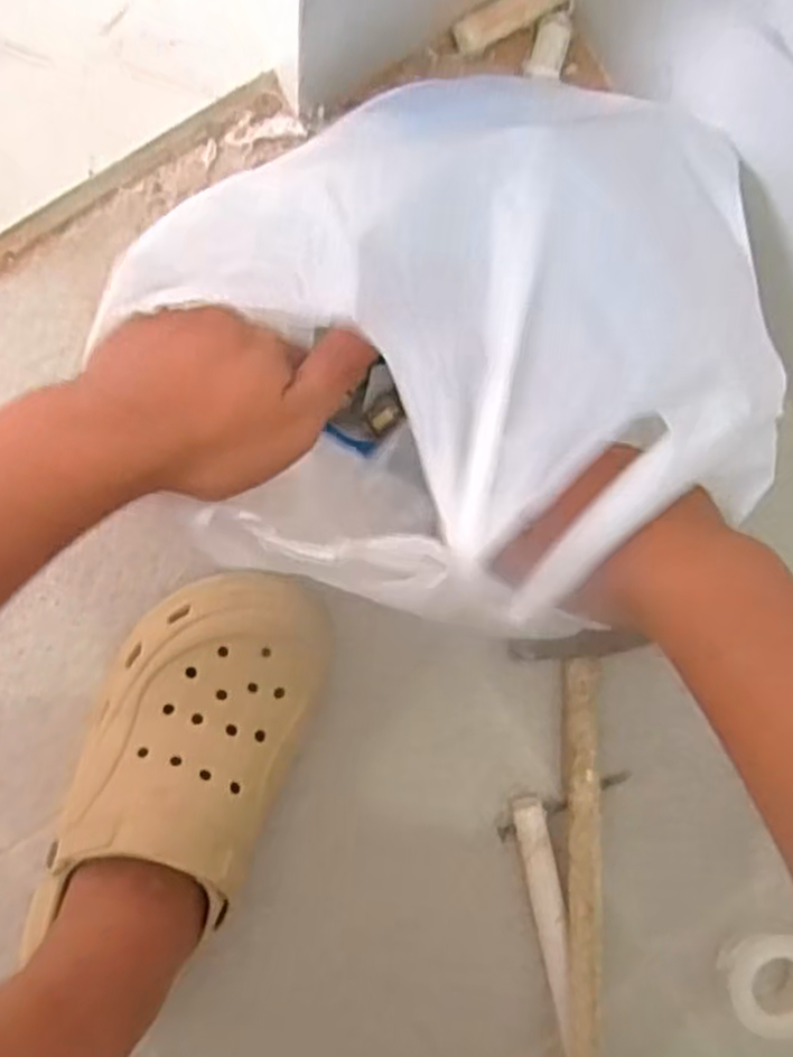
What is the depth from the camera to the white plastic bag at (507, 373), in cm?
35.7
